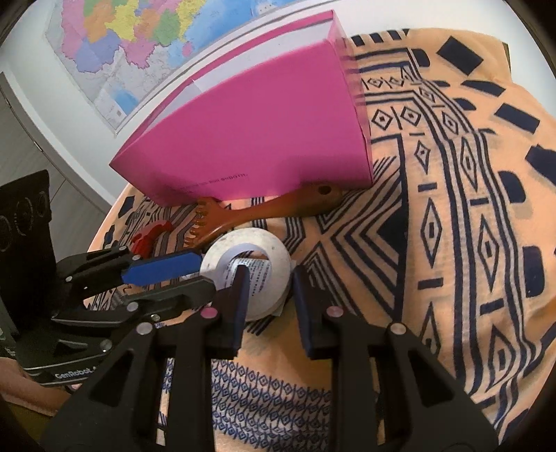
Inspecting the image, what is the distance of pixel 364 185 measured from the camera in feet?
0.467

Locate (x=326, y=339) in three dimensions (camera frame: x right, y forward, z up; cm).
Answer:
(2.1, 6.8, -4.4)

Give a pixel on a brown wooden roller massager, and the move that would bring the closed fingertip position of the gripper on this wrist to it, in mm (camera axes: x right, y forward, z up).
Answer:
(264, 209), offset (-5, 39, 44)

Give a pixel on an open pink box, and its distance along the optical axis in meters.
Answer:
(261, 132), 0.128 meters

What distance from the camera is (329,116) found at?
0.341 feet

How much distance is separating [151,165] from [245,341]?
7.35 inches

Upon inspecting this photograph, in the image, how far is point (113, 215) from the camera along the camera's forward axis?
0.419 m

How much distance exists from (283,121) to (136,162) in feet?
0.572

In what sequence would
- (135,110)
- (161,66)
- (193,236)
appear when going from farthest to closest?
(135,110) → (161,66) → (193,236)

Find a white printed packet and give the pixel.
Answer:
(254, 273)

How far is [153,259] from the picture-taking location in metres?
0.129

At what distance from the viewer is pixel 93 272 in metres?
0.111

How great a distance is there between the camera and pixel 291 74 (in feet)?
0.290

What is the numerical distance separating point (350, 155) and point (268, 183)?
0.072 meters

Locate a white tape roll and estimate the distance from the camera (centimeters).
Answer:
(278, 254), 12.4 centimeters

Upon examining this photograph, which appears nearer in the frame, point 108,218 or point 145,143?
point 145,143

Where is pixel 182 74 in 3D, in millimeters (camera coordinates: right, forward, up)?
(-193, 369, 320)

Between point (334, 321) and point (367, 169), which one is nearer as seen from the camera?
point (334, 321)

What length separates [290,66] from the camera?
84 mm

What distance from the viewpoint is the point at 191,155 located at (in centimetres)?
16.5

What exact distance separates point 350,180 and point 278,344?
4.62 inches
